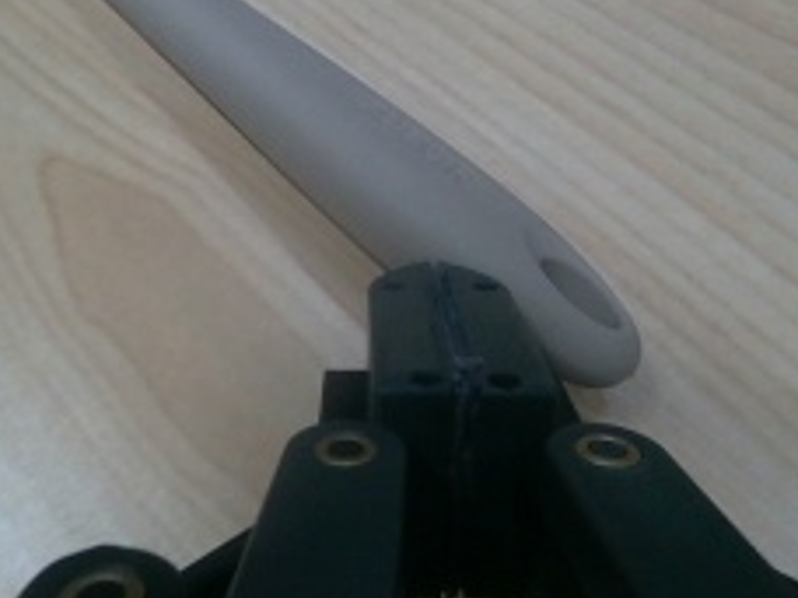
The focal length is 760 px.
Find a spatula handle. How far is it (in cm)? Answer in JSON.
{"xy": [316, 106], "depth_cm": 10.3}
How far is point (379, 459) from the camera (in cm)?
7.0
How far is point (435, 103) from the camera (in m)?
0.140
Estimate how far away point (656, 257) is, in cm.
12.4
